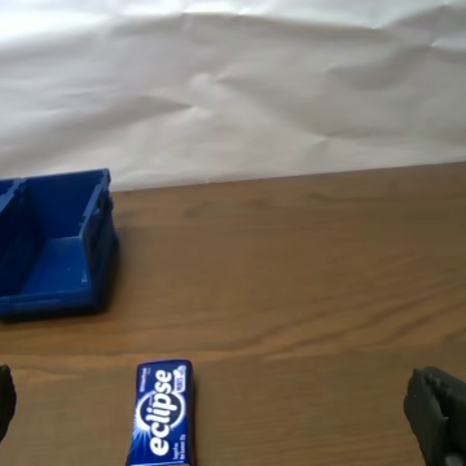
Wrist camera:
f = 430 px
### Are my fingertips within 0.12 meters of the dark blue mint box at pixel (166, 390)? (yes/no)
no

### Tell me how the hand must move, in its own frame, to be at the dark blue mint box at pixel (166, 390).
left by 0.033 meters, then down by 0.144 meters, then forward by 0.121 meters

